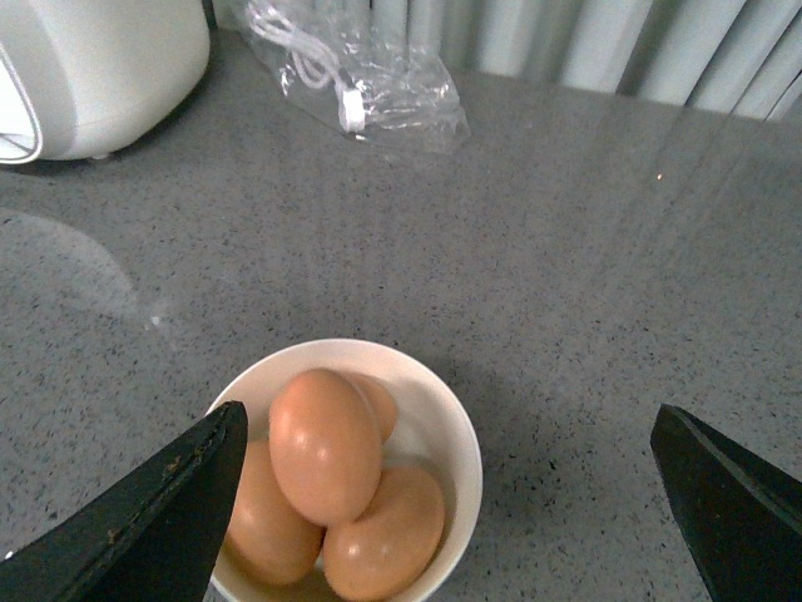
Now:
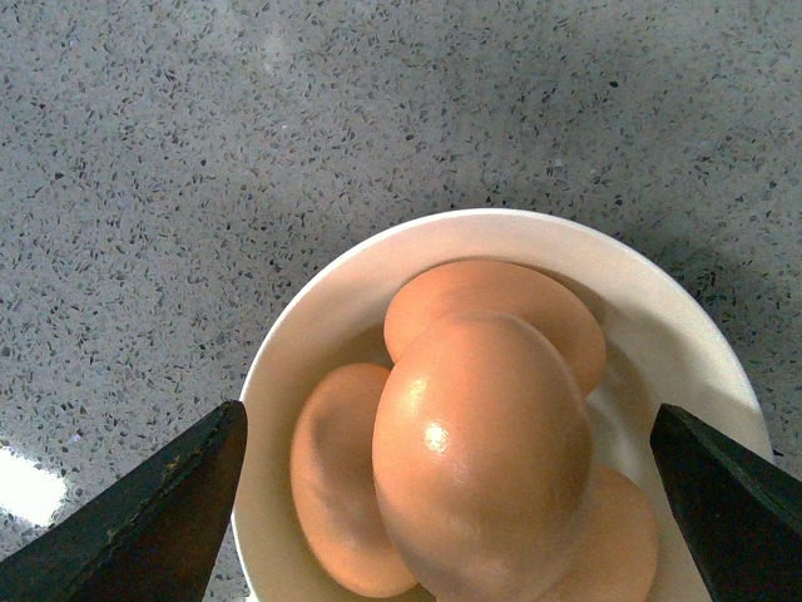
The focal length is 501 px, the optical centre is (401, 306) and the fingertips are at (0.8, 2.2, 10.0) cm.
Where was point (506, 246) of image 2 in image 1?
[334, 360]
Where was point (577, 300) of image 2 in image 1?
[377, 385]
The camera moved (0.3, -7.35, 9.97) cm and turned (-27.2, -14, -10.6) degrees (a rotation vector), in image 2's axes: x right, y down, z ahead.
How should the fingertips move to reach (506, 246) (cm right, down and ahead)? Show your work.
Same point in image 1: (334, 360)
Lens distortion: small
Corrected for the turn = (334, 360) rotated by (27.2, 14, 10.6) degrees = (473, 111)
Parallax in y = 111 - 246 = -135 px
Pixels from centre = 111 - 306 = -195 px
Depth = (focal length × move down - pixels from centre × move ahead) / parallax = (501 × (-7.35) - (-195) × 9.97) / (-135) = (-3682.35 - (-1944.15)) / (-135) = -1738.2 / (-135) = 12.9 cm
Right of the camera = (x - centre x) × depth / focal length = (506 - 401) × 12.9 / 501 = 2.7 cm
Down from the camera = (y - centre y) × depth / focal length = (246 - 306) × 12.9 / 501 = -1.5 cm
Offset = (right, down, depth) - fingertips = (2.7, -1.5, 12.9) - (0.8, 2.2, 10.0) = (1.9, -3.7, 2.9) cm
Between the fingers? no
